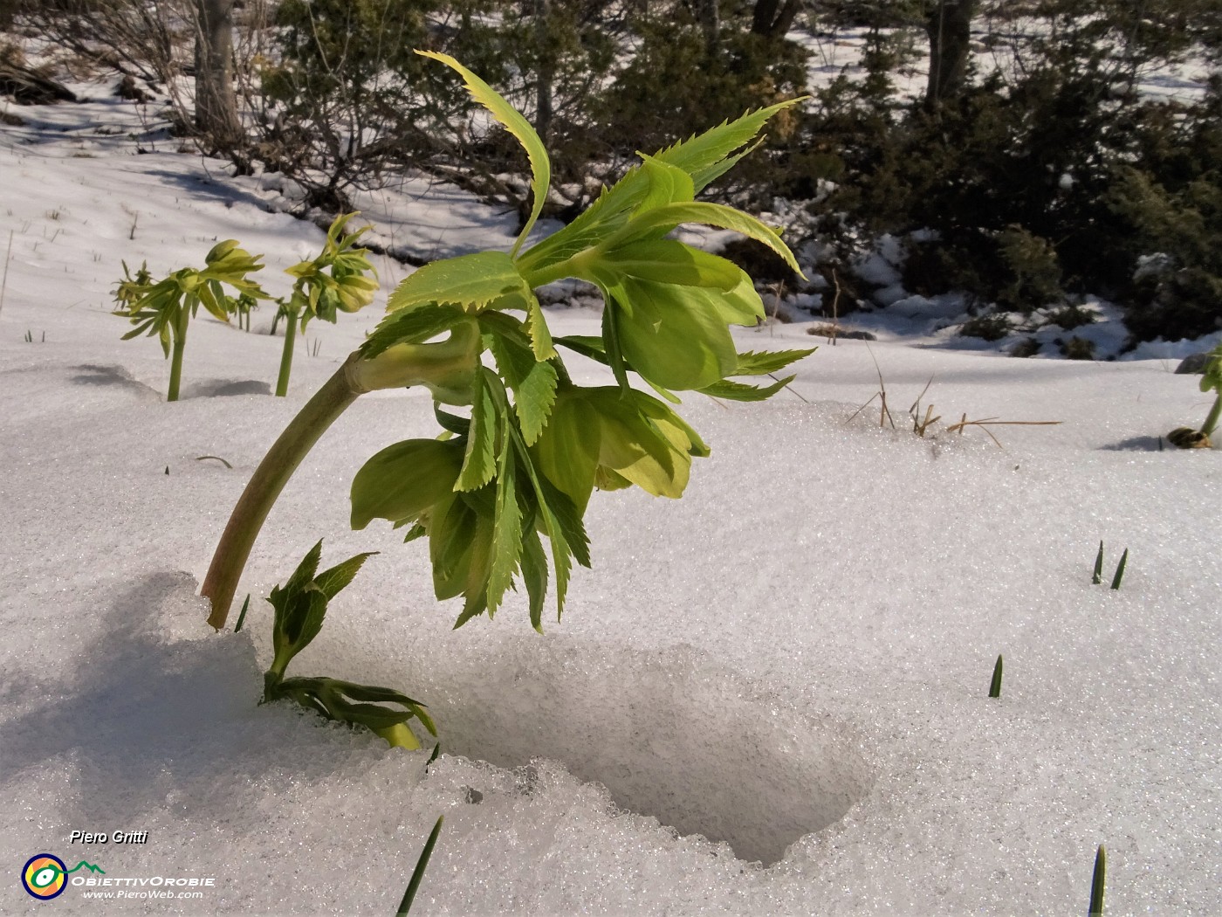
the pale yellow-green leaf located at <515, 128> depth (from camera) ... 0.296 meters
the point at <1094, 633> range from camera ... 0.463 meters
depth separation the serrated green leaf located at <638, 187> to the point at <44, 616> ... 0.112 meters
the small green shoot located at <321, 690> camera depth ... 0.357 meters
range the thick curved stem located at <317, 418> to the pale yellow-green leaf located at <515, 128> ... 0.090 meters
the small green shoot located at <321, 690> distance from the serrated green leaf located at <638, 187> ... 0.173 meters
